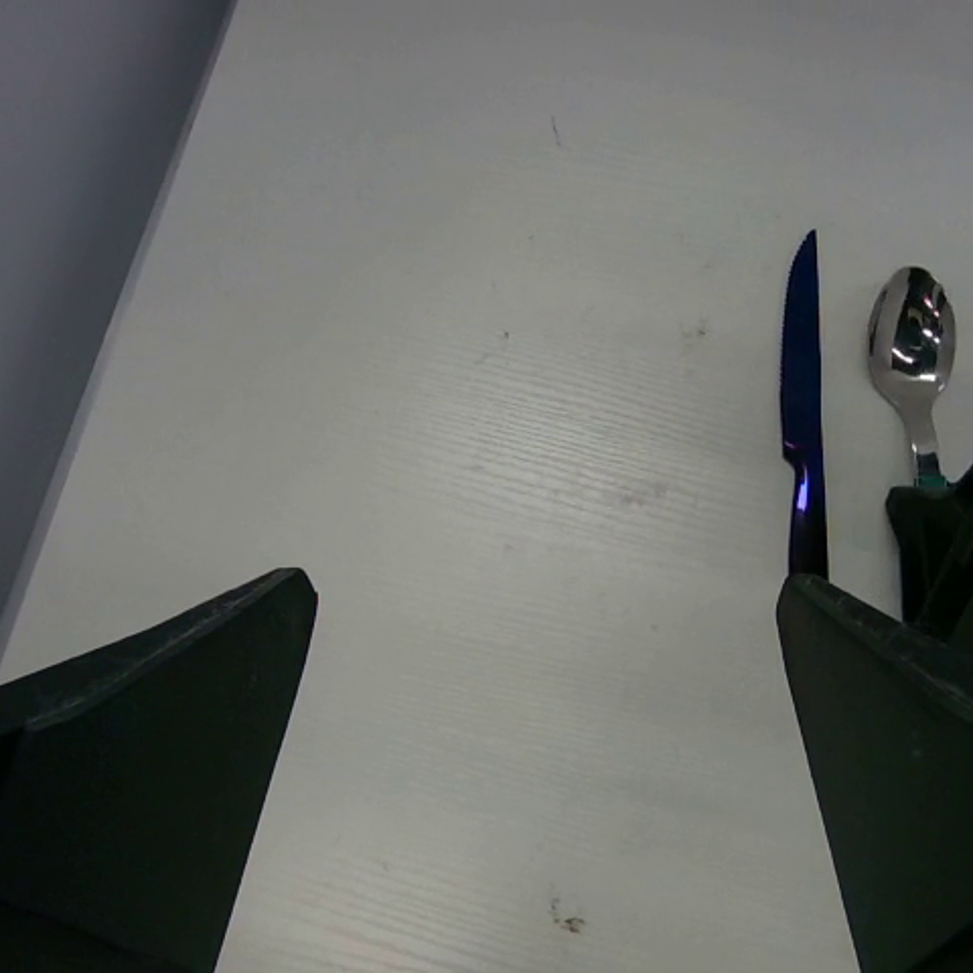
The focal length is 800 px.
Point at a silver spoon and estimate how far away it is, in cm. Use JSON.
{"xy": [913, 323], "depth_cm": 36.3}
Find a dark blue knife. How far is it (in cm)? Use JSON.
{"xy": [799, 339], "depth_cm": 37.9}
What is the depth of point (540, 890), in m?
0.336
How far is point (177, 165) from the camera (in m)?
0.418
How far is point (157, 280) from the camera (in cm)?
40.2
